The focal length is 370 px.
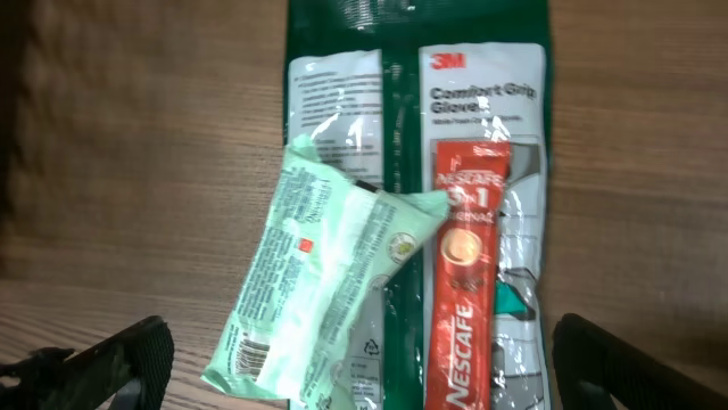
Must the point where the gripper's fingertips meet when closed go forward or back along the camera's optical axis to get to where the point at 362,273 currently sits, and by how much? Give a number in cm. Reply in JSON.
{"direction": "forward", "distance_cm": 5.5}

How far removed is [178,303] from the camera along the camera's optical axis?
215 millimetres

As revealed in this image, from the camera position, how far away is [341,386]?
160 millimetres

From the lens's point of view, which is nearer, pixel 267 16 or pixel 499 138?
pixel 499 138

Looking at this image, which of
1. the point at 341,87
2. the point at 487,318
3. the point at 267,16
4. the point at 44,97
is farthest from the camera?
the point at 44,97

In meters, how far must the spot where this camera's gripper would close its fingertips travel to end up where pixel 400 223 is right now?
0.066

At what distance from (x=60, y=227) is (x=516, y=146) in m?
0.271

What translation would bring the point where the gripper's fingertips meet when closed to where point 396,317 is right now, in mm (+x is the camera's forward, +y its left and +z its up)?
(88, -16, -21)

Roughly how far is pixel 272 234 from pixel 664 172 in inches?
7.45

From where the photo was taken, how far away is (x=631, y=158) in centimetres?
18.0

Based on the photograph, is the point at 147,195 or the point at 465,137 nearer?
the point at 465,137

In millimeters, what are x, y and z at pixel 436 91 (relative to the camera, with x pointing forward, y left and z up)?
(181, -35, 56)

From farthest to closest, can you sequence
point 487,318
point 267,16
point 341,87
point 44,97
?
point 44,97
point 267,16
point 341,87
point 487,318

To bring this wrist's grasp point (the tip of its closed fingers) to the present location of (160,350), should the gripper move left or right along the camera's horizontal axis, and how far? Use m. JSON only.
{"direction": "left", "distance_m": 0.046}

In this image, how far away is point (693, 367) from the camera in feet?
0.572

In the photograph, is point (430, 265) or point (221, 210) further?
point (221, 210)

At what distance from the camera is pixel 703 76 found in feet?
0.579

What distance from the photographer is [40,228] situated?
0.231 metres

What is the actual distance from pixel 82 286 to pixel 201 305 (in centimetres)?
8.1

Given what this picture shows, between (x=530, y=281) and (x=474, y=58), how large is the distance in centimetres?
11.0

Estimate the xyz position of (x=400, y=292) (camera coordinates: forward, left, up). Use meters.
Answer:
(0.183, -0.018, -0.043)

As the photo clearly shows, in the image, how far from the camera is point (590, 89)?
184 millimetres

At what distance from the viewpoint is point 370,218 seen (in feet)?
0.503

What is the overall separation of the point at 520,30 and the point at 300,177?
13.1 cm

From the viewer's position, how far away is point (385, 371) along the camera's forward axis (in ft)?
0.603

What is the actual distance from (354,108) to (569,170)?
0.370 ft

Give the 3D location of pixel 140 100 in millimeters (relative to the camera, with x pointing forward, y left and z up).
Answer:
(222, 136, 64)
